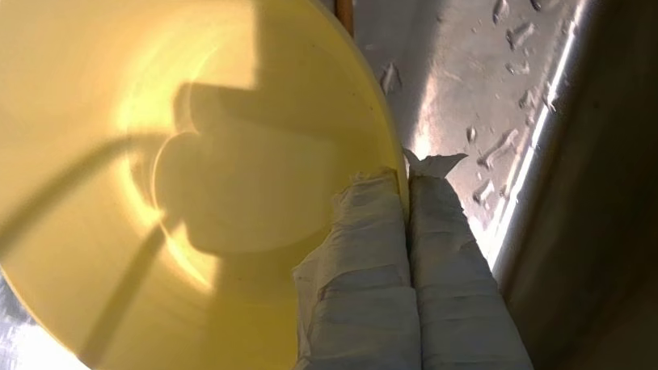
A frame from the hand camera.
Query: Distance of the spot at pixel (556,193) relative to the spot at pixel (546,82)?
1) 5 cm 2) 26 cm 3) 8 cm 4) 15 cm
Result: 1
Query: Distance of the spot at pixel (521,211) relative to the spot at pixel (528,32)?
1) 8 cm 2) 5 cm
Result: 1
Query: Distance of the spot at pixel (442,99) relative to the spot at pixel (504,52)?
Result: 3 cm
